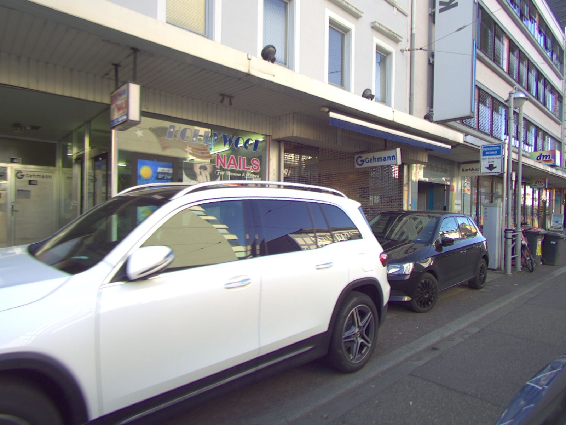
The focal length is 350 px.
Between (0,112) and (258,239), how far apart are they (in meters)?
5.76

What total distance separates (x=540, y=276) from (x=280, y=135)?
6.71m

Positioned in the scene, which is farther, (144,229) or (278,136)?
(278,136)

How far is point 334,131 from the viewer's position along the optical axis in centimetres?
858

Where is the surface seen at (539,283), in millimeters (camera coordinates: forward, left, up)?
(7740, -5299, -1412)

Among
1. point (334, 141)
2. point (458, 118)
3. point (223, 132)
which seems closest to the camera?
point (223, 132)

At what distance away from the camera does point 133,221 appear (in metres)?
2.06

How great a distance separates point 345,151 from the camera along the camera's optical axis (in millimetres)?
10718

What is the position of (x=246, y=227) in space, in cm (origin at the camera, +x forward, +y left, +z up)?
(262, 28, -11)

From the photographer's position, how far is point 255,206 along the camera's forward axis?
2.73 metres

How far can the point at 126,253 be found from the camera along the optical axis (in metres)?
3.34

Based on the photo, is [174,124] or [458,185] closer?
[174,124]

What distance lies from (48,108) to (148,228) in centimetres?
535

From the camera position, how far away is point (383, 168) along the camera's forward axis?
36.8 feet

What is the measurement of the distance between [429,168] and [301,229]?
38.7ft

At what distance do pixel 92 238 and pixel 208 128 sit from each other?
18.8 ft

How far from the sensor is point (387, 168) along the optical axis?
1141 cm

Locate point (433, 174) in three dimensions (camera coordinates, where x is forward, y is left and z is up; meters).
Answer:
(13.88, -5.73, 1.38)

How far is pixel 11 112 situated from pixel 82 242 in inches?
223

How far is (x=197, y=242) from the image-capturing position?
3.39 meters

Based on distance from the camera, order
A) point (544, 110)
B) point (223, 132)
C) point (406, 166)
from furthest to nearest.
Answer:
point (544, 110) → point (406, 166) → point (223, 132)

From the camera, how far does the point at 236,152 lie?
9139mm

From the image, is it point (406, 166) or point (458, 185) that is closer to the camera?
point (406, 166)
